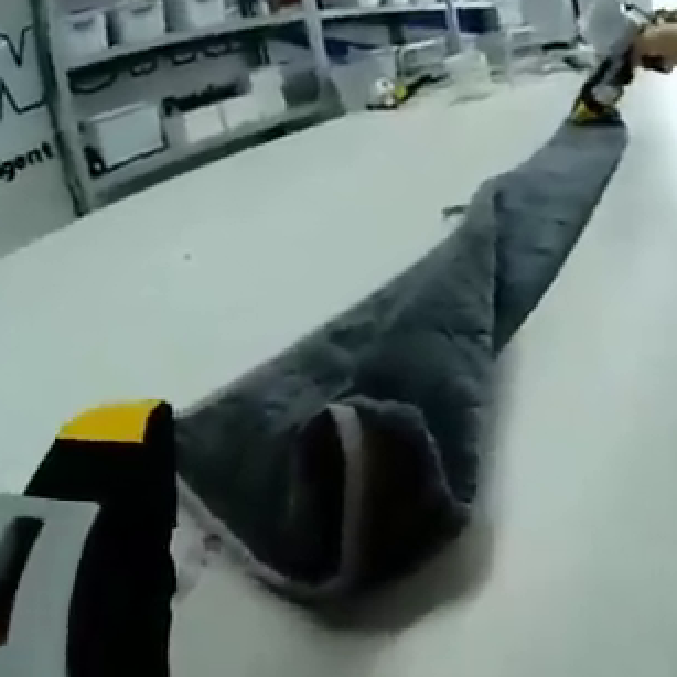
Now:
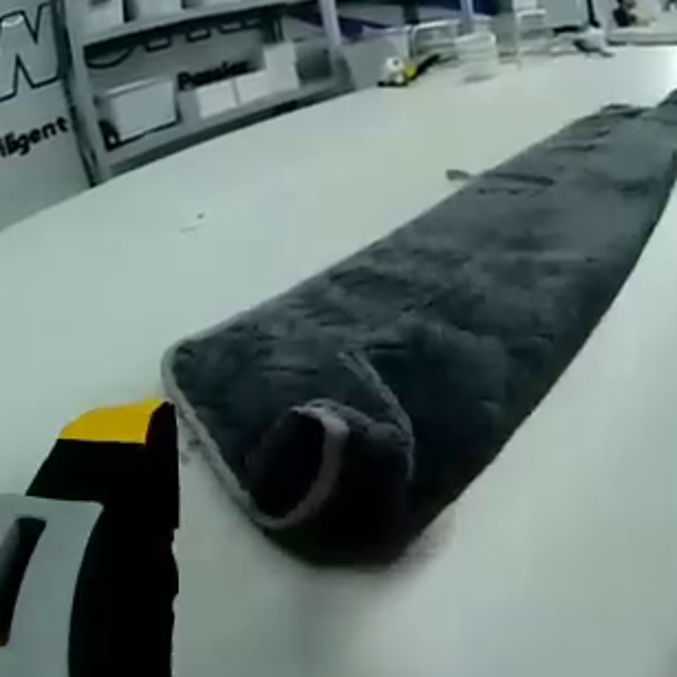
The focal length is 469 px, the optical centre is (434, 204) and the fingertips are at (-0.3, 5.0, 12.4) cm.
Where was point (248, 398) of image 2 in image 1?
[255, 466]
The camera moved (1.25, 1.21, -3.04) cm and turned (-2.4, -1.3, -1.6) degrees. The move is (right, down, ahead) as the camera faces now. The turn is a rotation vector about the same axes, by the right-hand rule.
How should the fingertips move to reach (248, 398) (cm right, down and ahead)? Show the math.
In image 1: (255, 466)
Lens distortion: too large to triangulate
Estimated depth ≈ 20.4 cm
Right of the camera ≈ -9.2 cm
Down from the camera ≈ 9.5 cm
From the fingertips = (right, down, depth) - fingertips = (-9.2, 9.5, 20.4) - (-0.3, 5.0, 12.4) = (-8.9, 4.5, 8.0) cm
Between the fingers? no
